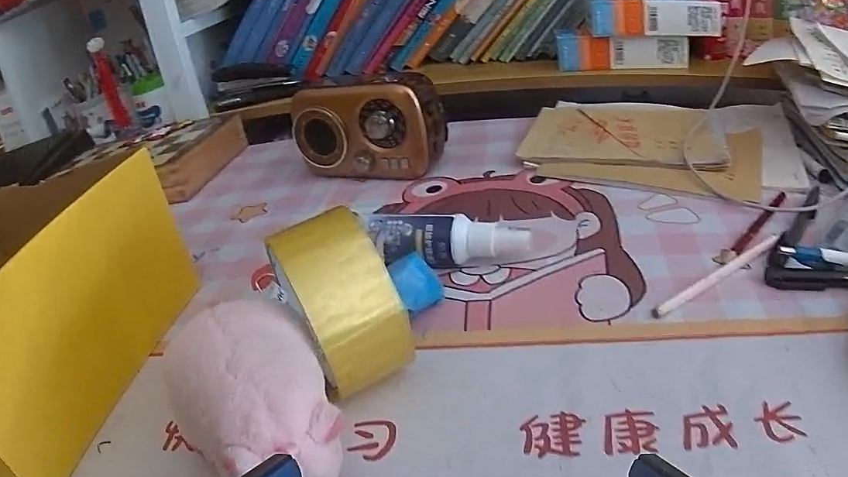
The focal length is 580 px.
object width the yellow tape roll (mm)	42
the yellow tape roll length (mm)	85
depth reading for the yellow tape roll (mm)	255
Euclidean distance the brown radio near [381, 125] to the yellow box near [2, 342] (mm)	337
